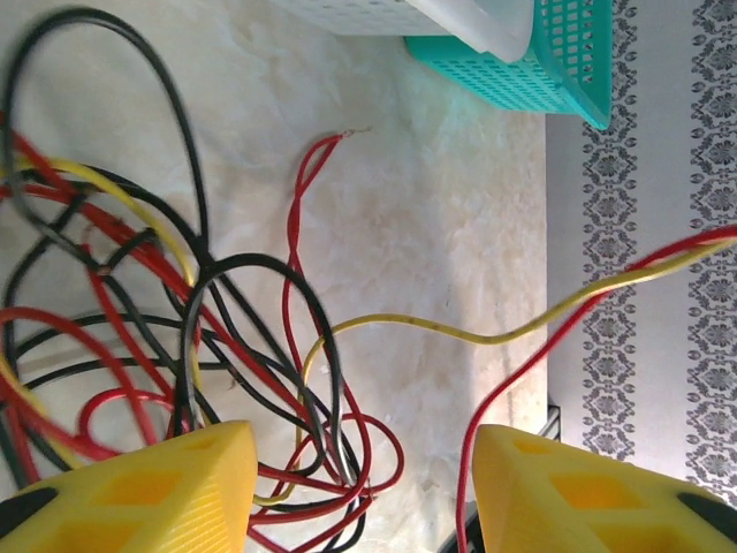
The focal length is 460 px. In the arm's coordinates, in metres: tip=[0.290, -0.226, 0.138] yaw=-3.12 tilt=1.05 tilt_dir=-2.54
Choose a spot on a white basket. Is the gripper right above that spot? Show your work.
White basket: at (492, 25)
Where the gripper would land: (86, 380)
Error right in the picture ≈ 0.107 m
Error up in the picture ≈ 0.148 m
Picture right, in the arm's axes = (cos(yaw), sin(yaw)) = (cos(-3.12), sin(-3.12)) = (-1.000, -0.022)
Picture up, in the arm's axes = (-sin(yaw), cos(yaw)) = (0.022, -1.000)
Move = error right × picture right + error up × picture up = 0.107 × (-1.000, -0.022) + 0.148 × (0.022, -1.000) = (-0.104, -0.150) m
New position = tip + move = (0.290, -0.226) + (-0.104, -0.150) = (0.186, -0.376) m
Length of the move = √((-0.104)² + (-0.150)²) = 0.183 m
Lined up (within 0.02 m)? 0.183 ≥ 0.02, so no
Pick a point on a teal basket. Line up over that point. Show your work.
Teal basket: at (561, 75)
Where the gripper would land: (86, 380)
Error right in the picture ≈ 0.228 m
Error up in the picture ≈ 0.175 m
Picture right, in the arm's axes = (cos(yaw), sin(yaw)) = (cos(-3.12), sin(-3.12)) = (-1.000, -0.022)
Picture up, in the arm's axes = (-sin(yaw), cos(yaw)) = (0.022, -1.000)
Move = error right × picture right + error up × picture up = 0.228 × (-1.000, -0.022) + 0.175 × (0.022, -1.000) = (-0.224, -0.180) m
New position = tip + move = (0.290, -0.226) + (-0.224, -0.180) = (0.066, -0.406) m
Length of the move = √((-0.224)² + (-0.180)²) = 0.287 m
Lined up already (within 0.02 m)? 0.287 ≥ 0.02, so no
